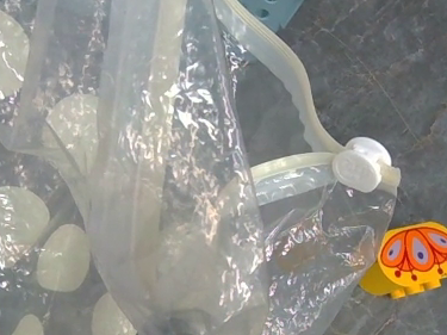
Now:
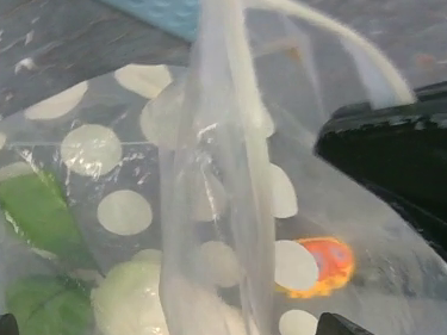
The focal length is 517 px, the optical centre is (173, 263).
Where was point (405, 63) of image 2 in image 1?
out of view
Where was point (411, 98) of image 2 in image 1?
moved
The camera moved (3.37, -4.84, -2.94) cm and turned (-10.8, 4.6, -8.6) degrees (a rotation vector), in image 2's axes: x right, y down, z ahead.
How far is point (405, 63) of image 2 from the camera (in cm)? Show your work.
Match in image 1: out of view, so can't triangulate
Estimated depth: about 44.0 cm
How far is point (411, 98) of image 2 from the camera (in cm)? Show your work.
Match in image 1: it moved, so can't triangulate
Estimated depth: about 13.5 cm
